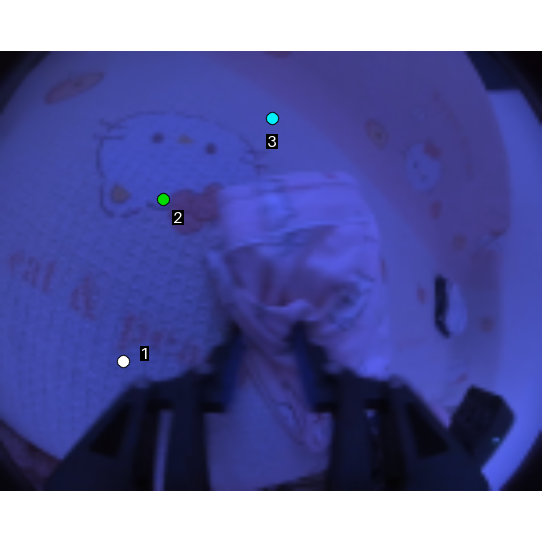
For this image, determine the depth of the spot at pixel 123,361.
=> About 9.4 centimeters.
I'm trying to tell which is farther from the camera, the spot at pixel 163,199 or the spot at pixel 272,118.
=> The spot at pixel 272,118.
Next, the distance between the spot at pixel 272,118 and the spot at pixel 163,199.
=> About 17.3 centimeters.
